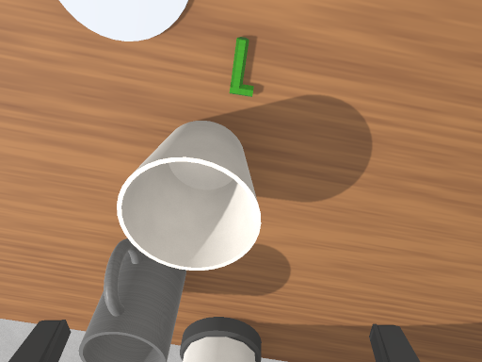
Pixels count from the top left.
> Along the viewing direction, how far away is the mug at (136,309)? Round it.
Around 12 inches
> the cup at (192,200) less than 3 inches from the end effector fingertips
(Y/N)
N
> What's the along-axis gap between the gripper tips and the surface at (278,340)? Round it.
Around 7 inches
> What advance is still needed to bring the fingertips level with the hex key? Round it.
Around 7 inches
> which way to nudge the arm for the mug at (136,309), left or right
Left
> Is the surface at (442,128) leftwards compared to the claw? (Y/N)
N
